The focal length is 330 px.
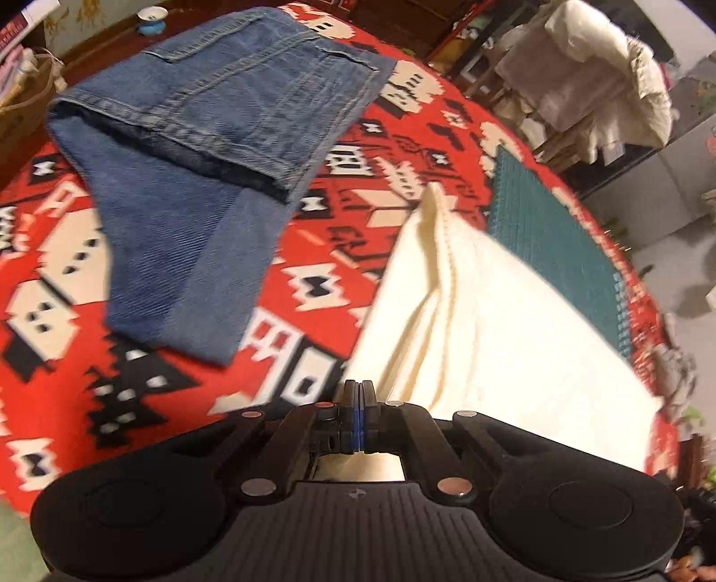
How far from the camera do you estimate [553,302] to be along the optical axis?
252 millimetres

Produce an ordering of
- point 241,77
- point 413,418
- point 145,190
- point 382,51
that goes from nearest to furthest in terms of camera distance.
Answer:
point 413,418 < point 145,190 < point 241,77 < point 382,51

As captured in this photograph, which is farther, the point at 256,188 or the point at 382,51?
the point at 382,51

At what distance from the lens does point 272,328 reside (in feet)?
0.539

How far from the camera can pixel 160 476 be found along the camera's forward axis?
2.22 inches

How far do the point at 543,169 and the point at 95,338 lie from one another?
488 mm

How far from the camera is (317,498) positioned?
0.057m

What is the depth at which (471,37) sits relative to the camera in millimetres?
1056

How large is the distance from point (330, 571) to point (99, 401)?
14.0 cm

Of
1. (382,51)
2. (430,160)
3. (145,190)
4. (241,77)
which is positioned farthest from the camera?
(382,51)

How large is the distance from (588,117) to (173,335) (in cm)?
110.4

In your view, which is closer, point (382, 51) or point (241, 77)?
point (241, 77)

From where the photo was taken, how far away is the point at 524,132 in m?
1.224

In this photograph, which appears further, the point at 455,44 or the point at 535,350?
the point at 455,44

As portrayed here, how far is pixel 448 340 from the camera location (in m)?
0.188

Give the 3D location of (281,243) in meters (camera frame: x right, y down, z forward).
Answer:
(-0.042, -0.039, 0.179)

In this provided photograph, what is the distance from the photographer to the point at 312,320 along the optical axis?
174 mm

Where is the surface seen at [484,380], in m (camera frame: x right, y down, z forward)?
(0.079, 0.042, 0.193)

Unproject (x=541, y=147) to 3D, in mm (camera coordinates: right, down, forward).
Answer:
(708, -638, 1025)

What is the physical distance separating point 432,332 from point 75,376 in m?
0.192

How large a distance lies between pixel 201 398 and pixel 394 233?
15.3 cm

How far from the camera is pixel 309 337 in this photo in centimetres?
17.1

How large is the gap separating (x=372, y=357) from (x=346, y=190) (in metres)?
0.111
